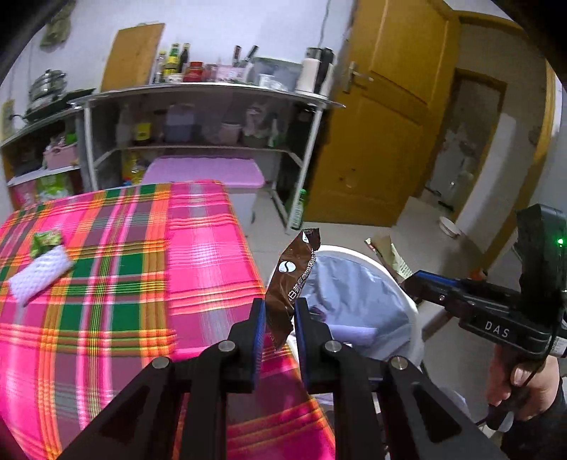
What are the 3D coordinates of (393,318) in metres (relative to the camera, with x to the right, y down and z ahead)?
(0.189, 0.121, 0.320)

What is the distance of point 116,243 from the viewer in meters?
0.237

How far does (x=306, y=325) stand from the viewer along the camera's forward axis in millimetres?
92

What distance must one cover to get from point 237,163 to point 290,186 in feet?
1.141

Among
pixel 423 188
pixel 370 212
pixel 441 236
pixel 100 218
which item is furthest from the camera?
pixel 423 188

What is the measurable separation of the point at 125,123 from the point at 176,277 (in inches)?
43.61

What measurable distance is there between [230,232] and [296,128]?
1057mm

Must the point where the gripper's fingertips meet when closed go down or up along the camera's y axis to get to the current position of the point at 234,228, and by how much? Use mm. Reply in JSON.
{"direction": "up", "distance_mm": 62}

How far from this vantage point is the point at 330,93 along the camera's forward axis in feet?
2.886

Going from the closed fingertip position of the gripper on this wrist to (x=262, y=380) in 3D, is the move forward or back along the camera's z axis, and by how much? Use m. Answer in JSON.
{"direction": "forward", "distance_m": 0.029}

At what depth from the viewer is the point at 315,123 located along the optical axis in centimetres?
81.3

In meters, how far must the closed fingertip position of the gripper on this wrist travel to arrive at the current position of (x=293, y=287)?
0.019

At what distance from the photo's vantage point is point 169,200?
33.5 centimetres

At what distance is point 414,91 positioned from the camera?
2.782ft

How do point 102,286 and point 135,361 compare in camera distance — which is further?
point 102,286

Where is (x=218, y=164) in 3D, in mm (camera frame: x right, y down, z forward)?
(-307, -404, 975)

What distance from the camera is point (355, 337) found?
0.334 meters

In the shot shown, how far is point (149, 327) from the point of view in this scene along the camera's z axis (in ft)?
0.557

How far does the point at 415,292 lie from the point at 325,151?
103.6 cm

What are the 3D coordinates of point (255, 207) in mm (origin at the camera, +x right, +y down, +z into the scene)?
(-161, -254, 1353)

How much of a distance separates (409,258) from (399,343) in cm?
123.7

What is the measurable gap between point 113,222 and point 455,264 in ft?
6.857

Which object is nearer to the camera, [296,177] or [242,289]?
[242,289]

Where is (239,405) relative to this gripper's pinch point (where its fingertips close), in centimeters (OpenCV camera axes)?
(-3.3, 9.1, 0.8)

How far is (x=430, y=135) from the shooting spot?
1078 mm

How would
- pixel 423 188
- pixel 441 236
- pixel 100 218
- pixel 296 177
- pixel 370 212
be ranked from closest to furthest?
pixel 100 218, pixel 296 177, pixel 370 212, pixel 441 236, pixel 423 188

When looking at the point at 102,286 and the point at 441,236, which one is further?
the point at 441,236
